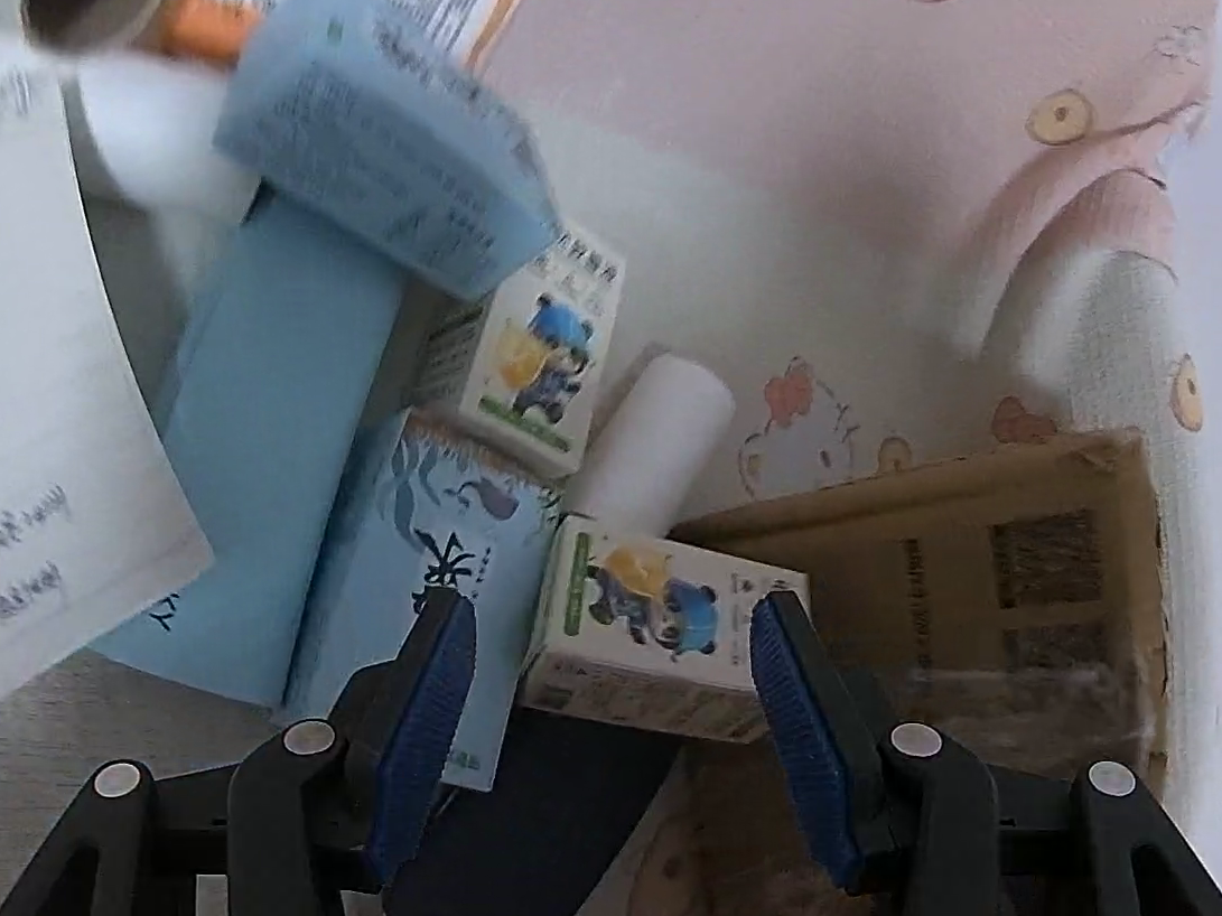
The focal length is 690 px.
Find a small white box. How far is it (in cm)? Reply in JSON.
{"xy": [640, 637], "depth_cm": 19.5}
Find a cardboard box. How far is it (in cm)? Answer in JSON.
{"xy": [995, 587], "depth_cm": 19.2}
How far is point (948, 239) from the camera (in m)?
0.456
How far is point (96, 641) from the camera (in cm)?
11.9
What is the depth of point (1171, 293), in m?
0.395
